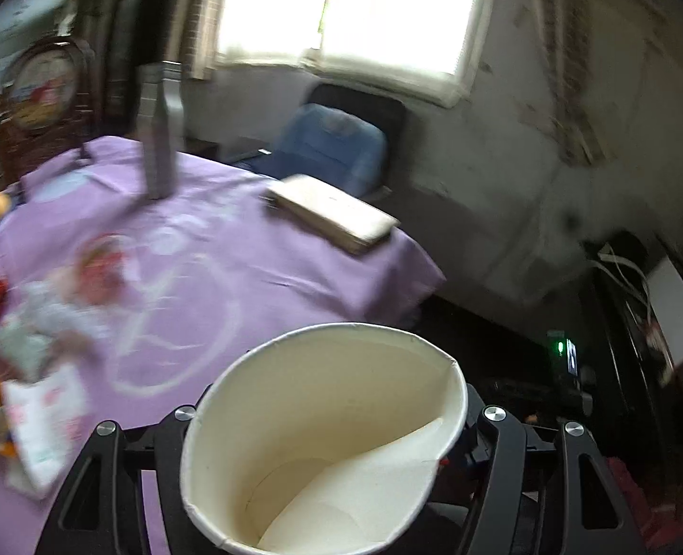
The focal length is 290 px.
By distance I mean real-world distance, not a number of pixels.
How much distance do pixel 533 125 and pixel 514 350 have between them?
1025 millimetres

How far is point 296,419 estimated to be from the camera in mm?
102

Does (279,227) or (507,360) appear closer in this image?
(279,227)

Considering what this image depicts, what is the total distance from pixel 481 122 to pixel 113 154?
1110mm

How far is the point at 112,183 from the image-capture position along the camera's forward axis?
0.397 metres

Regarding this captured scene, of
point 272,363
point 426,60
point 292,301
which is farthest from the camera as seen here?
point 426,60

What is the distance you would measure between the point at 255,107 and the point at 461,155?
932mm

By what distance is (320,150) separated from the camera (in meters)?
0.892

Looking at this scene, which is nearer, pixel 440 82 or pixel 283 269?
pixel 283 269

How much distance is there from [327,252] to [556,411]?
347mm

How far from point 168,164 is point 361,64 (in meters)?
0.894

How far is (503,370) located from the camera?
1.191m

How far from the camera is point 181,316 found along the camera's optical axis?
0.755 feet

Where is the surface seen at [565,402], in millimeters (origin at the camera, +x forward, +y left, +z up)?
(256, -273, -151)

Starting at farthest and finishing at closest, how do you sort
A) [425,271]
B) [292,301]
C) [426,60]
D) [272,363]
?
[426,60], [425,271], [292,301], [272,363]

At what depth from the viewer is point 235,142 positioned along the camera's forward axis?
1.288 metres

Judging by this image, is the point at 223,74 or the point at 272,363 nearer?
the point at 272,363

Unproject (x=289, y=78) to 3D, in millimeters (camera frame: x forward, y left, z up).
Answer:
(1026, 220, 848)

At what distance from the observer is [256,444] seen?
9.1 cm

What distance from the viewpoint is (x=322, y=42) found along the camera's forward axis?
867 millimetres

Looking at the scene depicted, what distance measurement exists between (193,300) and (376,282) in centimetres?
18.6

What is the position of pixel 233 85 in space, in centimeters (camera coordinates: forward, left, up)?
(113.3, 52.4, 93.6)

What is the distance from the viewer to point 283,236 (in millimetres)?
338
